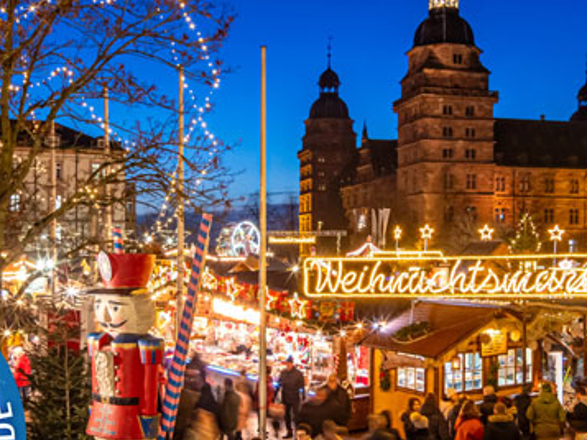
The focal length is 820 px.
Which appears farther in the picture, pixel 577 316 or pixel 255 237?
pixel 255 237

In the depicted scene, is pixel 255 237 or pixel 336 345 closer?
pixel 336 345

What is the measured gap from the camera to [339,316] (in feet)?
55.5

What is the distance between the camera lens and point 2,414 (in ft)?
9.02

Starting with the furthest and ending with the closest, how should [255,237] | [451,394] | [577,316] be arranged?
[255,237], [577,316], [451,394]

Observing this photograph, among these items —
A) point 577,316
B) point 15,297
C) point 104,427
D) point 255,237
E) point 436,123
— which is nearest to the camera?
point 104,427

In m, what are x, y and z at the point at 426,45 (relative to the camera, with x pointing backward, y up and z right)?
(-79.90, 16.80, 12.91)

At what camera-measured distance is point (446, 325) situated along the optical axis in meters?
15.7

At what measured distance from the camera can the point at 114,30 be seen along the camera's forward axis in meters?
10.3

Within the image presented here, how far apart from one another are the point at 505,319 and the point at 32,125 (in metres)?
9.50

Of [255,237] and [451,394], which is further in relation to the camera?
[255,237]

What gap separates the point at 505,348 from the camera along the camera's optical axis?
16.0m

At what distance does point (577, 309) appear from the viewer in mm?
15787

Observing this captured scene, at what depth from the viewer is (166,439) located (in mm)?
8161

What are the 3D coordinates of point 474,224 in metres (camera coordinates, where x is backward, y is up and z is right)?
(-77.80, -0.47, 17.30)

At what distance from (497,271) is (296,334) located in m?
5.58

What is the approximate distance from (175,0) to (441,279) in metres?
7.01

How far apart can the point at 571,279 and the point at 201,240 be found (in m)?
9.02

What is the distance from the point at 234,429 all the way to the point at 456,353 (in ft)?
14.2

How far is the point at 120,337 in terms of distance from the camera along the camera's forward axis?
8.38m

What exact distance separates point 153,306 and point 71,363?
4.56 m

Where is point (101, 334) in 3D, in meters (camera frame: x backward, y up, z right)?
(-8.59, -1.21, -2.02)

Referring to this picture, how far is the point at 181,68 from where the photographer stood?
1059cm
